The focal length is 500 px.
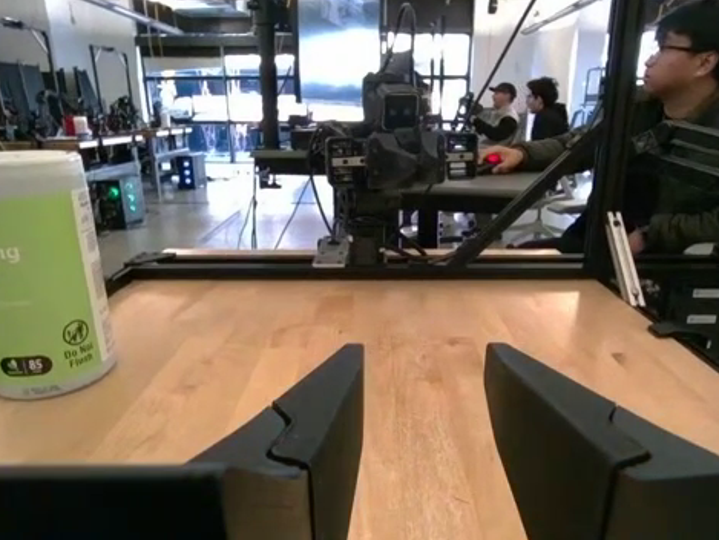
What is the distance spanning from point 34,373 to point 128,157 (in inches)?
199.41

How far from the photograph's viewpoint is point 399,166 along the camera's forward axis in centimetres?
54.0

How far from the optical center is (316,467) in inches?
2.48

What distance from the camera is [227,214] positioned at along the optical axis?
4808 millimetres

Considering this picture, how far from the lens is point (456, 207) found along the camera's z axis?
1.202 m

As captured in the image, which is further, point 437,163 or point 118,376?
point 437,163

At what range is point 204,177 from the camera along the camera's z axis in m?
5.558

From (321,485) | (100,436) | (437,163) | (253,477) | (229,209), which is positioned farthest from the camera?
(229,209)

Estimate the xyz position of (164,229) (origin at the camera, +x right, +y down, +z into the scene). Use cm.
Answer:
(-167.2, -34.9, 433.3)

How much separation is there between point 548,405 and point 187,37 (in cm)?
582.9

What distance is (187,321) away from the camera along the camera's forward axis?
2.030 ft

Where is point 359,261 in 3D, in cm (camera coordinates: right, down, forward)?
(0.1, -1.3, 77.9)

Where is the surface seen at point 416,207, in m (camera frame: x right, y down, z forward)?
(0.139, -0.151, 1.210)

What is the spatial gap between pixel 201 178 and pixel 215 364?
17.727 ft

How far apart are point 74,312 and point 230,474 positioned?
48.3cm

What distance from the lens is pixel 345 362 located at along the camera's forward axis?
9.5cm

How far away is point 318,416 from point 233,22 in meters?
5.800

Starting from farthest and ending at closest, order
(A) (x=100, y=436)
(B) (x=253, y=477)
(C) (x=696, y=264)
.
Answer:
1. (C) (x=696, y=264)
2. (A) (x=100, y=436)
3. (B) (x=253, y=477)

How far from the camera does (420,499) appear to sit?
329mm

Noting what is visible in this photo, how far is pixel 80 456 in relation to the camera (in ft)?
1.238

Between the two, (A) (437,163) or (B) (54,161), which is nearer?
(B) (54,161)

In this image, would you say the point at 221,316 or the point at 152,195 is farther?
the point at 152,195

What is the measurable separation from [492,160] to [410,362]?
973mm
